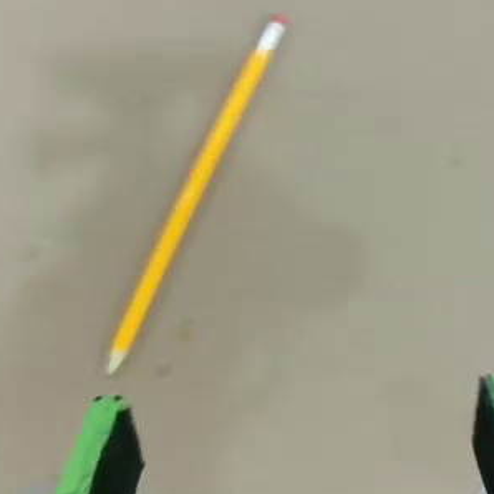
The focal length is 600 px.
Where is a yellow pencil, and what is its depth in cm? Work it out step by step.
Position in the image: (226, 123)
Edges: (106, 370), (278, 17)
Size in the image = √((278 − 106)² + (370 − 17)²) = 393 px
Physical size ≈ 17.9 cm
Distance = focal length × physical size ÷ size in the image = 600 × 17.9 ÷ 393 = 27.3 cm
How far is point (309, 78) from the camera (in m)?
0.268
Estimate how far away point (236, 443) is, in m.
0.296
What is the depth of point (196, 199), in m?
0.262
